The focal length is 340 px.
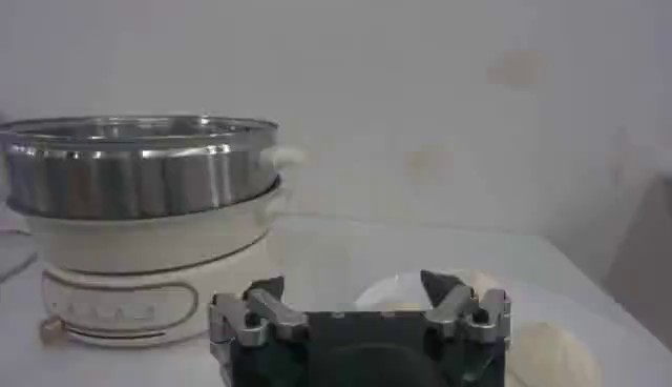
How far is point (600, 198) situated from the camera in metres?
0.678

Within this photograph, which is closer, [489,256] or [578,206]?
[489,256]

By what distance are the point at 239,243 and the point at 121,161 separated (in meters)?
0.146

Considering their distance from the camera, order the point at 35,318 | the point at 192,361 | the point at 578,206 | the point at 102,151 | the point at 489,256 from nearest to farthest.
1. the point at 102,151
2. the point at 192,361
3. the point at 35,318
4. the point at 489,256
5. the point at 578,206

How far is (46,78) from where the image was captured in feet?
2.443

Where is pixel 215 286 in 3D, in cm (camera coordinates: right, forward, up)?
(-13.2, 36.8, -9.5)

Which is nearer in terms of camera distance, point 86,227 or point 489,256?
point 86,227

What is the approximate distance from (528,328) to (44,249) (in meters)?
0.514

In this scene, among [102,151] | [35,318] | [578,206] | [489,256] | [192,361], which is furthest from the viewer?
[578,206]

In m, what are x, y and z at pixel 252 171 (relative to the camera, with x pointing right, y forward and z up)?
(-0.095, 0.380, 0.029)

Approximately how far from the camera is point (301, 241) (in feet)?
2.120

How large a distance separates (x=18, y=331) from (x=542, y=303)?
62.8 centimetres

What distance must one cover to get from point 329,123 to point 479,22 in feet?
1.094

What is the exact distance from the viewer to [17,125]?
0.385 m

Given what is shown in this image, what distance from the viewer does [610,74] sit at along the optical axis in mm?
618

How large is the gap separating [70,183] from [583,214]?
833 millimetres

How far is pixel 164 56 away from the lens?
2.331ft

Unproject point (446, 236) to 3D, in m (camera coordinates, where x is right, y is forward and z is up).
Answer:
(0.215, 0.679, -0.074)

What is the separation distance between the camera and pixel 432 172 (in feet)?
2.307

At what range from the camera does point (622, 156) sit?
0.653 meters

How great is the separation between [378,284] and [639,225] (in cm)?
61.0

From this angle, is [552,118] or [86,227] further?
[552,118]

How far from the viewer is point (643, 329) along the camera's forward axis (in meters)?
0.403
